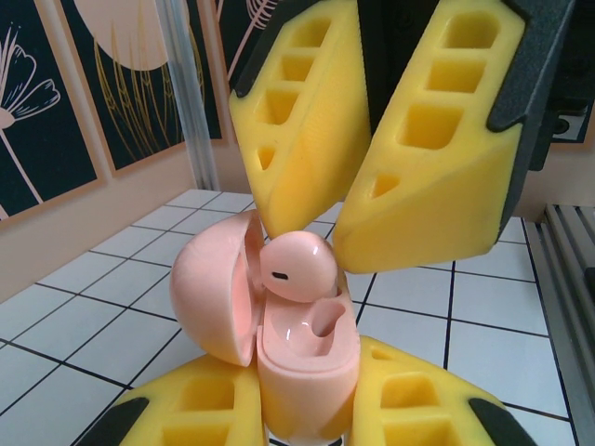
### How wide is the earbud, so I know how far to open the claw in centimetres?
1.6

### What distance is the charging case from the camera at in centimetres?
7.0

